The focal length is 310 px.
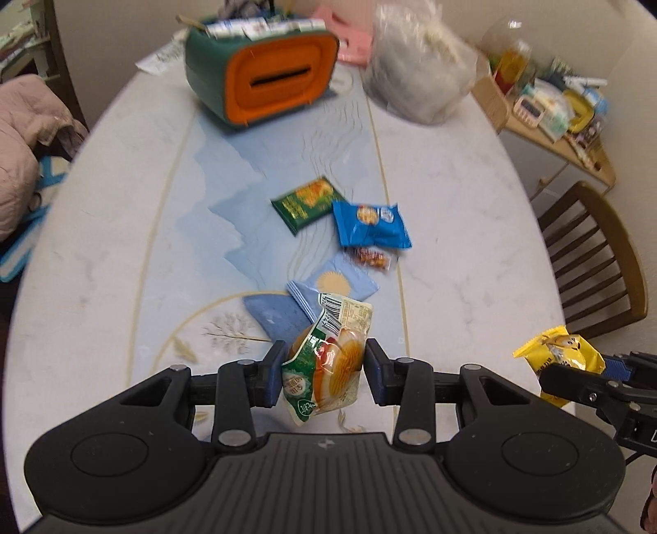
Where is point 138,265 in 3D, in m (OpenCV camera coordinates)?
(-0.207, -0.010, 0.295)

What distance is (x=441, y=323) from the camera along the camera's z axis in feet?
1.130

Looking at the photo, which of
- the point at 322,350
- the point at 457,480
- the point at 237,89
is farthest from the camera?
the point at 237,89

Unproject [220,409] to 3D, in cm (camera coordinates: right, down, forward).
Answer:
(-2.7, 3.5, 7.0)

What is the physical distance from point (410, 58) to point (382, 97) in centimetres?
10.5

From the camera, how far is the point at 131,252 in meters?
0.299

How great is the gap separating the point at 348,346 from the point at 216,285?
0.697 feet

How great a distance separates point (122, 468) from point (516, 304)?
46.3 centimetres

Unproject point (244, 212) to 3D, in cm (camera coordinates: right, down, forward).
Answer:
(-9.5, -7.3, 35.1)

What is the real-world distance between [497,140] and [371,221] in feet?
1.519

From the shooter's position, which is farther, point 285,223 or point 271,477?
point 285,223

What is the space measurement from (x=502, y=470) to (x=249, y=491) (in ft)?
0.158

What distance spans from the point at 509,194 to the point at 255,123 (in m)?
0.458

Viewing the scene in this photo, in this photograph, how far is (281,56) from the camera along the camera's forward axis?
12.72 inches

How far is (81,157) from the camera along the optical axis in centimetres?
33.4

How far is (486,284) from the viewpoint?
0.383 m

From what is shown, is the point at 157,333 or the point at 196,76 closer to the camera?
the point at 157,333

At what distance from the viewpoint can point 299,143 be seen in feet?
1.371

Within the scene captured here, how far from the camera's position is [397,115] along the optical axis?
1.626ft

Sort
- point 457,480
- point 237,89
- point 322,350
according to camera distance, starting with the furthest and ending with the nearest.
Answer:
1. point 237,89
2. point 322,350
3. point 457,480

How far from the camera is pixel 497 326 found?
1.179ft

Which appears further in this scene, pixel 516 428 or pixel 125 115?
pixel 125 115

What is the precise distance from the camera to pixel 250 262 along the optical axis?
0.326 meters
